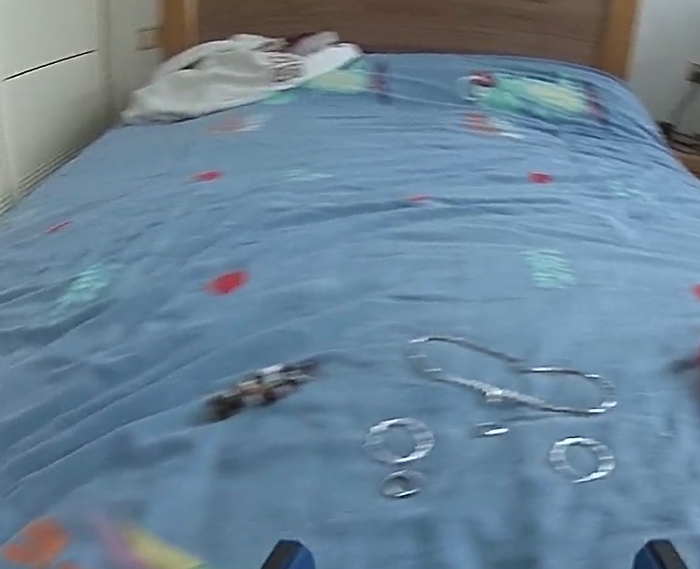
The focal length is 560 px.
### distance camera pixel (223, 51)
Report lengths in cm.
Pixel (223, 51) sits about 146.9cm away.

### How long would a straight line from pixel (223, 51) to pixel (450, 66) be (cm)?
That's roughly 62.4cm.

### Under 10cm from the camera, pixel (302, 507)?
No.

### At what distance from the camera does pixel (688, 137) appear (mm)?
Approximately 1719mm.

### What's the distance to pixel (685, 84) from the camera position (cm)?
The camera is 172.3cm from pixel (685, 84).

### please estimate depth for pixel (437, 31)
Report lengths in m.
Depth: 1.706m.

